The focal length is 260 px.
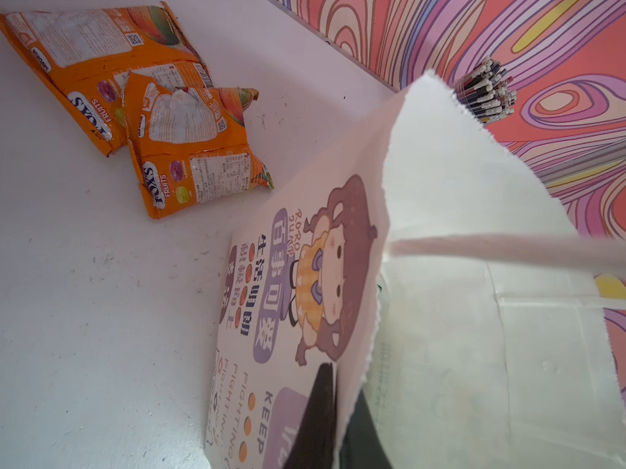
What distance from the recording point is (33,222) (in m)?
0.240

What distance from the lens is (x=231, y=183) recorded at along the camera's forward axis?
294 millimetres

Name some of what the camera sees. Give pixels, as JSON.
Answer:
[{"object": "paper bag", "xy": [441, 194]}]

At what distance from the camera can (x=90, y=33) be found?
0.261 metres

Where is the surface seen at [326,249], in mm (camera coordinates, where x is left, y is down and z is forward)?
(-6, 6, 116)

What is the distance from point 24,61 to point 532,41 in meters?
0.715

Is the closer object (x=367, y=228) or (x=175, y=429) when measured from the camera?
(x=367, y=228)

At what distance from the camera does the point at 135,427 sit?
243 mm

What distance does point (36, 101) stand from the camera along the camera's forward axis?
0.845 feet

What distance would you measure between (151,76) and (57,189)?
0.132 metres

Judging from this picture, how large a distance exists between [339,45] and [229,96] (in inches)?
13.47

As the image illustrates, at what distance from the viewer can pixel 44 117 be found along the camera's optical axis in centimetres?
25.8

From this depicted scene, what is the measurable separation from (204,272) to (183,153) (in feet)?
0.384

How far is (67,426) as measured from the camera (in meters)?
0.225

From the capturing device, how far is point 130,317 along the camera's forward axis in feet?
0.843

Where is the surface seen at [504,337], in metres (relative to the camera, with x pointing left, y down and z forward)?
(-0.164, 0.082, 0.213)

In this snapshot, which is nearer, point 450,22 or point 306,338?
point 306,338

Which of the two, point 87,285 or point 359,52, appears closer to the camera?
point 87,285
